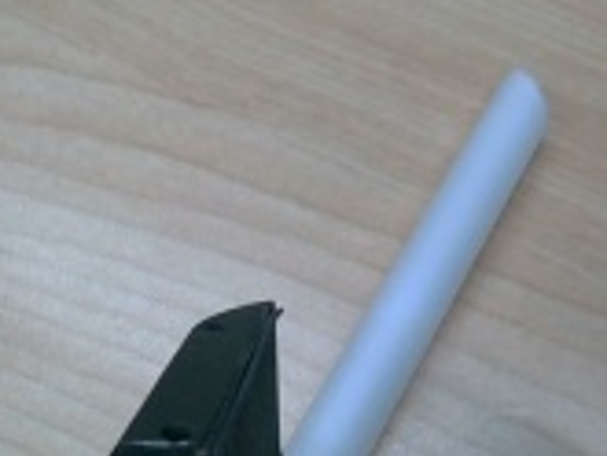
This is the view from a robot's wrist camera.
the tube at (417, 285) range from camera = 135mm
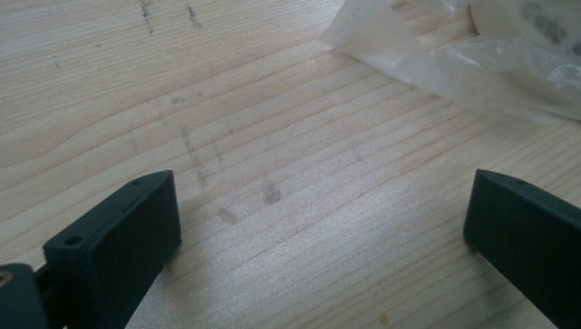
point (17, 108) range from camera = 135mm
